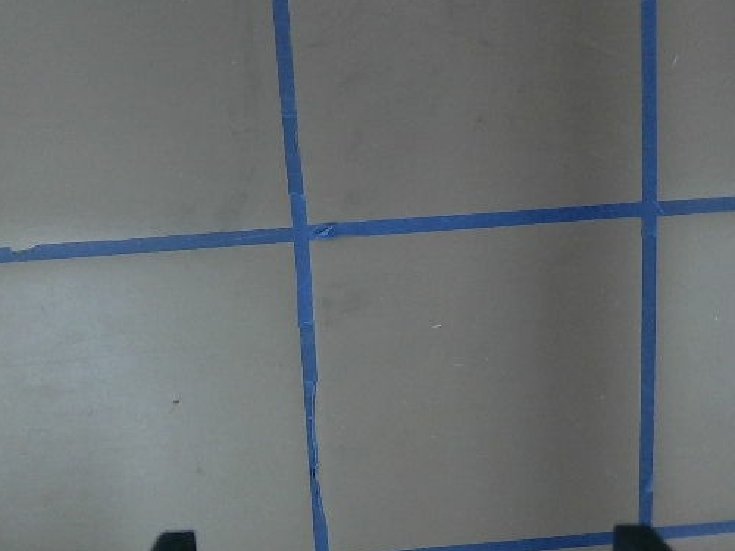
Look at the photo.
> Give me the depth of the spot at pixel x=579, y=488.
approximately 0.493 metres
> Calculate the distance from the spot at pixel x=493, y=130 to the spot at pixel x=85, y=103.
approximately 0.263 metres
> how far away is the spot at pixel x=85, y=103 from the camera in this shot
approximately 0.432 metres
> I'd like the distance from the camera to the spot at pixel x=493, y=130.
approximately 0.454 metres
